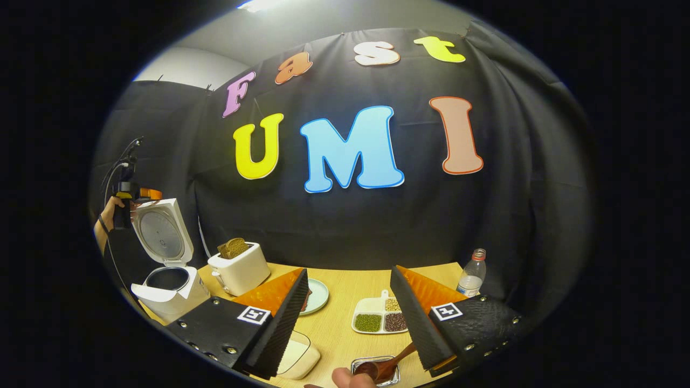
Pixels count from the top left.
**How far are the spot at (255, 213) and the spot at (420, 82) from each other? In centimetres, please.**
approx 88.1 cm

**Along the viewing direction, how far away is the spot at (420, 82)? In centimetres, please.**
Its depth is about 43.1 cm.

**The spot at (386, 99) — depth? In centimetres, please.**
About 47.6 cm from the camera.

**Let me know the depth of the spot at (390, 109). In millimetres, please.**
It's 474 mm away.

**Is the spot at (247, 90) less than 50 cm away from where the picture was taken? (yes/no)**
No

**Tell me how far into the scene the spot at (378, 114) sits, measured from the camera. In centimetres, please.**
Somewhere near 48.8 cm.

